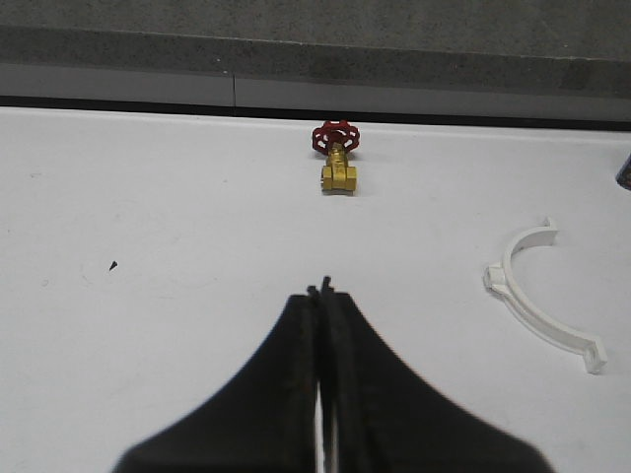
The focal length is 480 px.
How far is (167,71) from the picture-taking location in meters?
0.541

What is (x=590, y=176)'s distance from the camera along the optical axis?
21.51 inches

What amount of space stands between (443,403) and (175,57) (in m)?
0.526

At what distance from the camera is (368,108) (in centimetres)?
59.1

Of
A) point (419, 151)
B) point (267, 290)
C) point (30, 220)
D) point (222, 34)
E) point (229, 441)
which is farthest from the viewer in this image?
point (419, 151)

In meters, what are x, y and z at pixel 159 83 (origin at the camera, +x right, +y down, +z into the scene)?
(-0.179, -0.150, 0.554)

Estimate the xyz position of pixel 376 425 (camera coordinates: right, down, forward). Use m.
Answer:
(0.008, 0.028, 0.065)

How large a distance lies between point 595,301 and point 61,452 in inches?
16.66

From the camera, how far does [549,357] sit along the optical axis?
0.378 meters

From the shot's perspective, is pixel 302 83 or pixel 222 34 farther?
pixel 302 83

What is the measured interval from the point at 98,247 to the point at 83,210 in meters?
0.052

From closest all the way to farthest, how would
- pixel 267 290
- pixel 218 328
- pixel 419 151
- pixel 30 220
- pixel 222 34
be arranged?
pixel 218 328, pixel 267 290, pixel 30 220, pixel 222 34, pixel 419 151

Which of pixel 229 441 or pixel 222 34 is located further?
pixel 222 34

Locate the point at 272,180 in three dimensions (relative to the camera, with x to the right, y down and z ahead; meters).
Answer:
(-0.046, -0.035, 0.503)

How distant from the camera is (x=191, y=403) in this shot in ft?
1.088

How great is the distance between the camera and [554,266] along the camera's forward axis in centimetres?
44.7

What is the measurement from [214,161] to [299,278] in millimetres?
179

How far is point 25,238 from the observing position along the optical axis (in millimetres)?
423

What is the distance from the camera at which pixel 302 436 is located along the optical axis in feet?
0.210

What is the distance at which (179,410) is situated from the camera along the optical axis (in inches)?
12.91

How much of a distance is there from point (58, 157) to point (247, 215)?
8.37 inches

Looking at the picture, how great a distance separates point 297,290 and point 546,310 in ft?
0.691

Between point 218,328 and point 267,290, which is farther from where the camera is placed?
point 267,290
